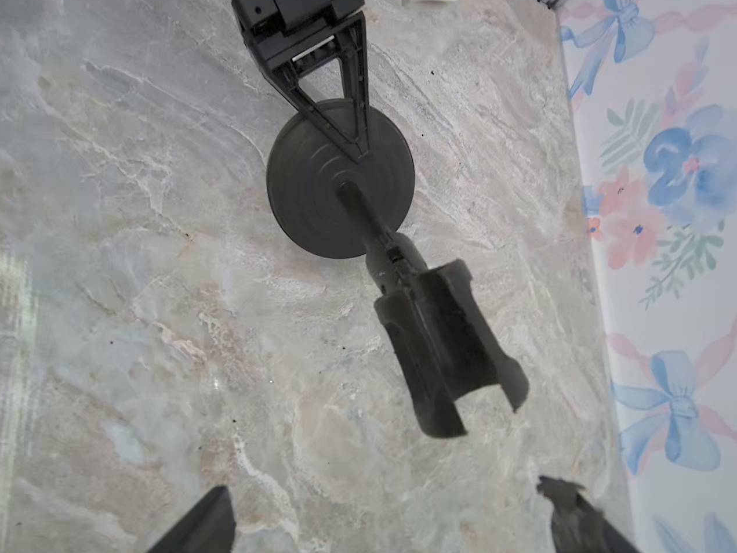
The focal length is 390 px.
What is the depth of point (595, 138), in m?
0.657
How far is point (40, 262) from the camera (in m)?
0.260
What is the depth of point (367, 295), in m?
0.387
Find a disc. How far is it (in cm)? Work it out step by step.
Pixel: (308, 164)
Edges: (267, 190), (414, 178)
Size in pixels = sqrt((414 - 267)**2 + (190 - 178)**2) = 147 px
True size ~ 10.9 cm
Depth = focal length * true size / size in pixels = 390 * 10.9 / 147 = 28.9 cm
